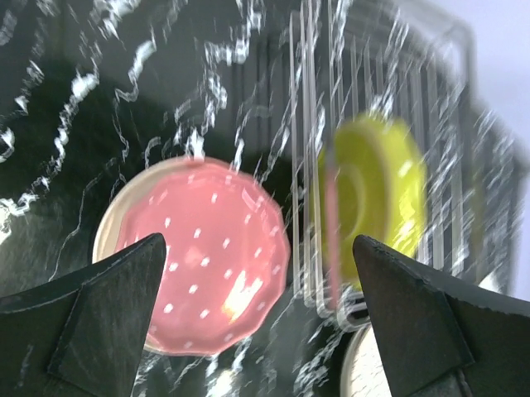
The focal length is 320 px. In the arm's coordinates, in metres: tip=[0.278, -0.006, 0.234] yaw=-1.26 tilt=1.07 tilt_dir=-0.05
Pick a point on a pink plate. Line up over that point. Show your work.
Pink plate: at (219, 222)
Going straight down, the gripper lands at: (147, 235)
Offset right in the picture ≈ 0.072 m
Offset up in the picture ≈ 0.016 m
Picture right, in the arm's axes = (cos(yaw), sin(yaw)) = (cos(-1.26), sin(-1.26)) = (0.306, -0.952)
Picture up, in the arm's axes = (-sin(yaw), cos(yaw)) = (0.952, 0.306)
Move = offset right × picture right + offset up × picture up = 0.072 × (0.306, -0.952) + 0.016 × (0.952, 0.306) = (0.037, -0.064) m
New position = tip + move = (0.278, -0.006) + (0.037, -0.064) = (0.315, -0.070) m
Distance to move = √(0.037² + (-0.064)²) = 0.074 m
Already lined up (within 0.02 m)? 0.074 ≥ 0.02, so no
